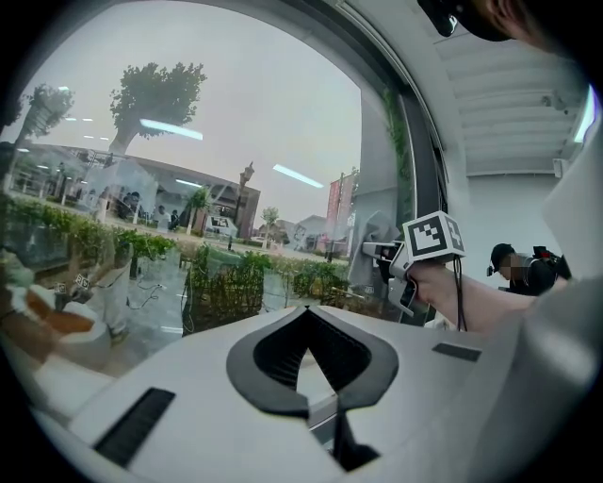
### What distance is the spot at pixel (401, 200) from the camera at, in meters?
0.659 m

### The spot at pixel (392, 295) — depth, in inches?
8.4 in

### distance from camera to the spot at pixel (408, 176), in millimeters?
653 mm

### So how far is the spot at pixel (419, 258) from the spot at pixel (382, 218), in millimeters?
176 mm

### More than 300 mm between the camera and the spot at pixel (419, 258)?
No

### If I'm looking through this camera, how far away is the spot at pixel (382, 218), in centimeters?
32.7 cm

